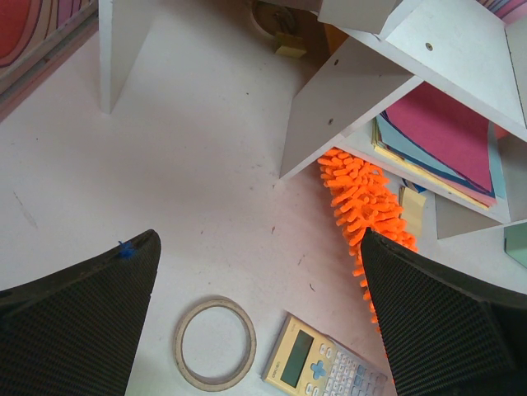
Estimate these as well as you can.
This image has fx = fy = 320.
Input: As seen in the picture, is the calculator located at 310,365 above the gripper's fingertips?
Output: No
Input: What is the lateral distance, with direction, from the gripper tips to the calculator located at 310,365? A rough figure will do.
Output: Right: 57 millimeters
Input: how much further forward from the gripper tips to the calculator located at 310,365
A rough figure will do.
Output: Approximately 9 millimeters
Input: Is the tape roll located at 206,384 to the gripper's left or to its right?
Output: Left
